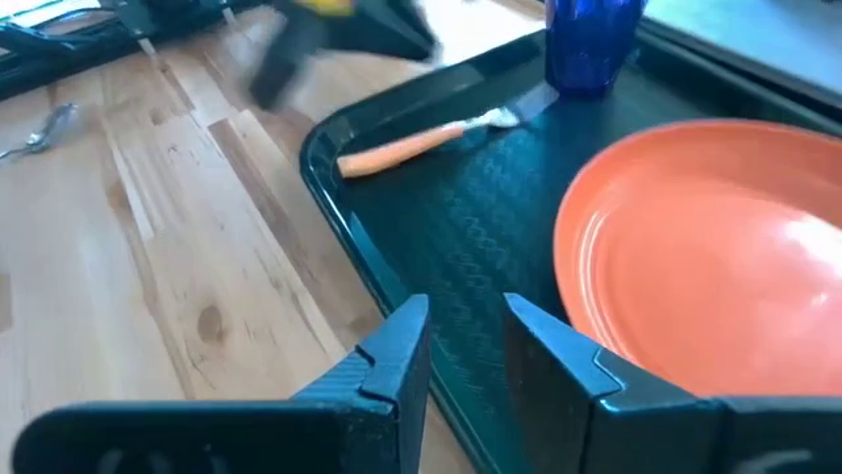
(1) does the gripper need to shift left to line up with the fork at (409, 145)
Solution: Yes
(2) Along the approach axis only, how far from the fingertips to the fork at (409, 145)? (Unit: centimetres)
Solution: 26.5
